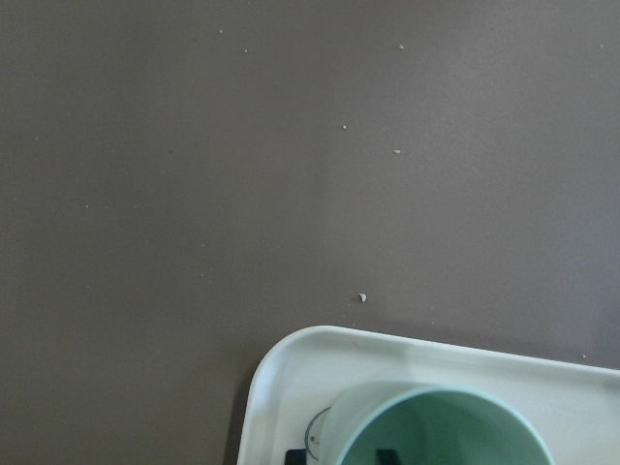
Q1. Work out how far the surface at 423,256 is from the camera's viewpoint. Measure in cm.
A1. About 23.6 centimeters.

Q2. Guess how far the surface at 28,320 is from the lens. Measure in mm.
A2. About 210 millimeters.

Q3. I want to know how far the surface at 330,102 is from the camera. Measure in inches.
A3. About 9.6 inches.

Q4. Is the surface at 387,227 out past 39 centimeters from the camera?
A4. No.

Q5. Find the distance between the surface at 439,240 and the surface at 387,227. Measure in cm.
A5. About 2.8 centimeters.

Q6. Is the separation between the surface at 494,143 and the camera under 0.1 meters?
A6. No.

